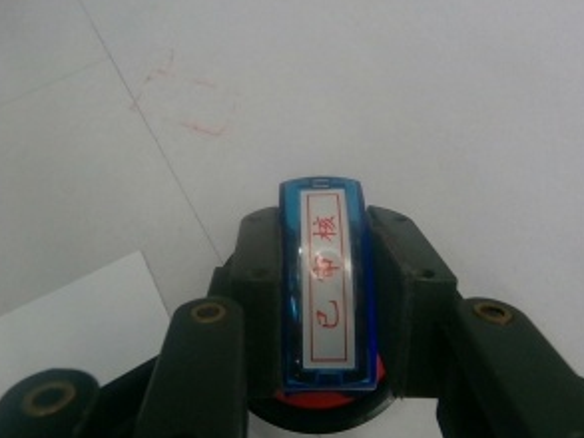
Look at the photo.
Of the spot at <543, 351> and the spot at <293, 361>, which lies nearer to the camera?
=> The spot at <543, 351>.
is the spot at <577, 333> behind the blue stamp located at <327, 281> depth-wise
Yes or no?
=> Yes.
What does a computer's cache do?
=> It keeps frequently used data close at hand so it can be accessed faster.
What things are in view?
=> Gripper, blue stamp, white paper
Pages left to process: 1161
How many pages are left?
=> There are 1161 pages left to process.
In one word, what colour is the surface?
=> White
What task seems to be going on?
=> Stamping paper
